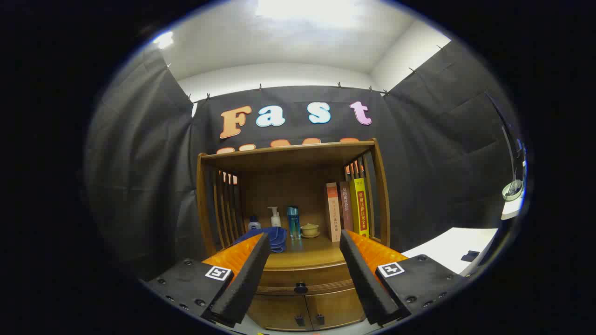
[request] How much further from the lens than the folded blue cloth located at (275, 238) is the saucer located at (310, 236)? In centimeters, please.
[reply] 13.3 cm
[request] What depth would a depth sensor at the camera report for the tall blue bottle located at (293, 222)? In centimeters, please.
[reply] 68.7 cm
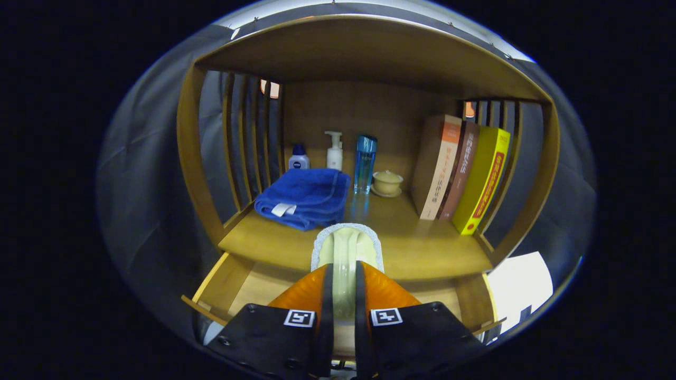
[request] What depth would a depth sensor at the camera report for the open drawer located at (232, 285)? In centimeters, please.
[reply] 26.1 cm
